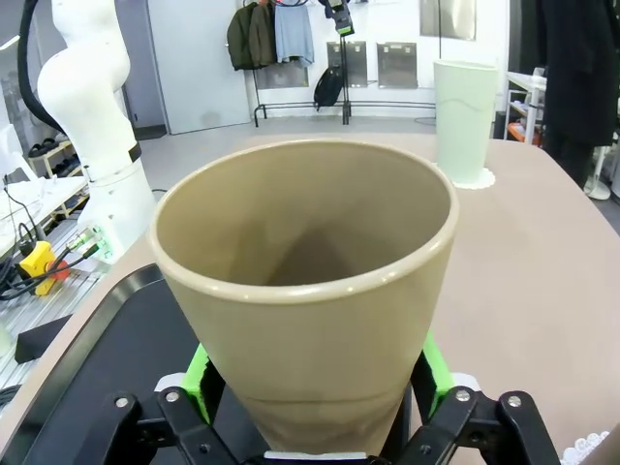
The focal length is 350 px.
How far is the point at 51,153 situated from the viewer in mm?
2045

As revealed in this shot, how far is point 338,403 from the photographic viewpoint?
8.5 cm

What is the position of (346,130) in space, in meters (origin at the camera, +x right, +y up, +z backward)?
(0.340, 1.132, -3.363)

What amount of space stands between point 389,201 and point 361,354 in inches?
2.60

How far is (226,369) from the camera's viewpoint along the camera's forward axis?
0.09 metres

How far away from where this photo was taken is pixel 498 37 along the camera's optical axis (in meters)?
2.92

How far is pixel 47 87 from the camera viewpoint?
1.173 feet

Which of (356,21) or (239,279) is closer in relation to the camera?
(239,279)

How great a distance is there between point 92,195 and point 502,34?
4.01 m

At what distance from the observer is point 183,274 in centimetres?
6.9

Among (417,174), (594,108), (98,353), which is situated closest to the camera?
(417,174)

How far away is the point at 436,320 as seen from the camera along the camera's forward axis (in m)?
0.26

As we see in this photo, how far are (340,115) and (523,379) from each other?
12.734 ft

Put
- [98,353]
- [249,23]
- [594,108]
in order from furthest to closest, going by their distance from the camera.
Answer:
[249,23] → [594,108] → [98,353]

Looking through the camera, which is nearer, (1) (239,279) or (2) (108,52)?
(1) (239,279)

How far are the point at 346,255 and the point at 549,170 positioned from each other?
499 mm

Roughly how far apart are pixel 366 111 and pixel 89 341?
3857mm

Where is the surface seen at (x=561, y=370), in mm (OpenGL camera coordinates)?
(180, -91, -197)

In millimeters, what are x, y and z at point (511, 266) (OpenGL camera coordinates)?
(187, -21, -295)

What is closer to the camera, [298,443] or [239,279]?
[298,443]

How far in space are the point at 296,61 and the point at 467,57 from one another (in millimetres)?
1858

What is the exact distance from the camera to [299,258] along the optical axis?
151mm

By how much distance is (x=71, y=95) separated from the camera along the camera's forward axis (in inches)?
15.23
